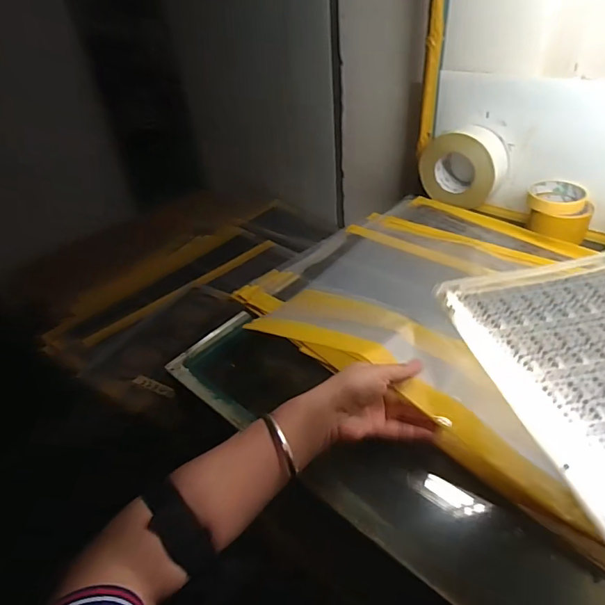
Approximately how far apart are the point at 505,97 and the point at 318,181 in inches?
28.14

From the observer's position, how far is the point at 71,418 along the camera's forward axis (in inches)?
41.97

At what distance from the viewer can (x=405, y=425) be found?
42.6 cm

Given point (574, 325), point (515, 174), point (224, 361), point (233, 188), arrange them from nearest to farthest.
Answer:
point (574, 325), point (224, 361), point (515, 174), point (233, 188)

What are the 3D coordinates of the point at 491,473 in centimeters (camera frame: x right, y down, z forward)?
(17.1, 15.4, 38.5)

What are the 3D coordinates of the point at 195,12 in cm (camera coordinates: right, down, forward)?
(-32.6, -88.1, 129.6)

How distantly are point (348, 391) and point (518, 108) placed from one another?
0.618 m

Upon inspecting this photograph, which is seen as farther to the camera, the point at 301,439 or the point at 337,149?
the point at 337,149

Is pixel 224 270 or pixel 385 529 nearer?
pixel 385 529

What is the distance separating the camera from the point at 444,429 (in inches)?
16.03

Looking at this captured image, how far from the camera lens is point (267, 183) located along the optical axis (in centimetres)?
141.3

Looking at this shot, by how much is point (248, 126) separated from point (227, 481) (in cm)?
130.9

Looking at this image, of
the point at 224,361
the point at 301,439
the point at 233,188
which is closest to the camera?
the point at 301,439

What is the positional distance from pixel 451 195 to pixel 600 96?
10.36 inches

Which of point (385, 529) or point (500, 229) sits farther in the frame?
point (500, 229)

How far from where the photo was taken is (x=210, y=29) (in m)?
1.320

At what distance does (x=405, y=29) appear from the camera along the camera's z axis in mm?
836

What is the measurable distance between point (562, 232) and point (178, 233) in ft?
3.160

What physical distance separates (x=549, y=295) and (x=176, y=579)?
1.122ft

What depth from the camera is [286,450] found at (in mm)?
354

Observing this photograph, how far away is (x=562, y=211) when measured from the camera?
2.238 ft

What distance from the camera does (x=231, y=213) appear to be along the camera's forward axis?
53.32 inches

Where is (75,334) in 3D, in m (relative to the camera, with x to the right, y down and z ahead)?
(-0.510, 0.073, 0.960)
